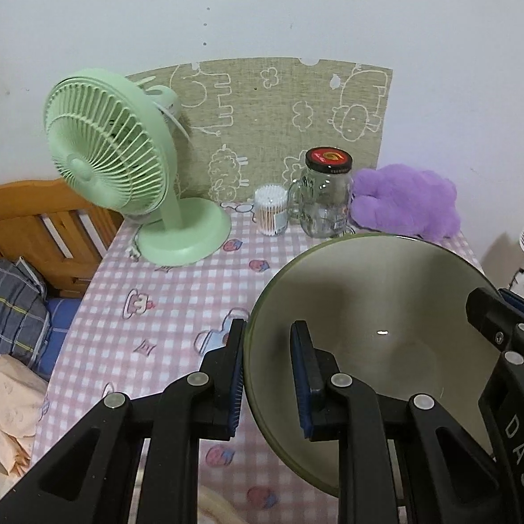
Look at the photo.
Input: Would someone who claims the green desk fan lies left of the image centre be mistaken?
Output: No
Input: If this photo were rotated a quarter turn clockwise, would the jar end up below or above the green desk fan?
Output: Below
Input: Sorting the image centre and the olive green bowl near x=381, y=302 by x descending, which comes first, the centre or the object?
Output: The object
